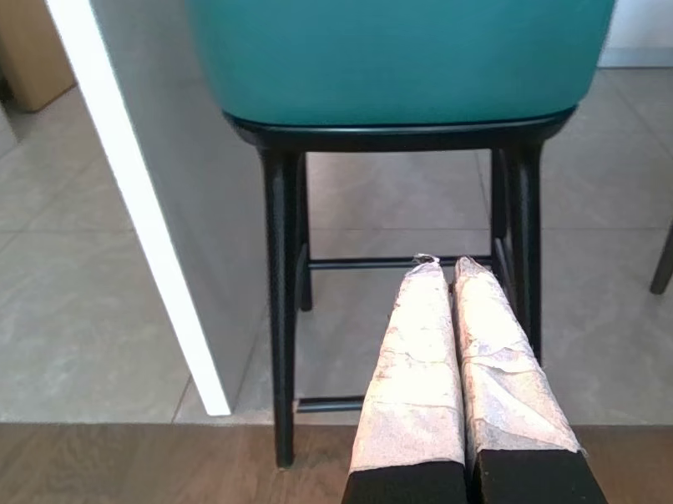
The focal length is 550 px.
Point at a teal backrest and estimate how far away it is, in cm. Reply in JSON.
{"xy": [311, 61], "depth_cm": 44.9}
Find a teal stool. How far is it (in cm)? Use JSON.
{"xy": [344, 76], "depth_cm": 46.0}
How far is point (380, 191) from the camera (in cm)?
153.7
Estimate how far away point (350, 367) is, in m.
1.02
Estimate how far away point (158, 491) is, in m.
0.83
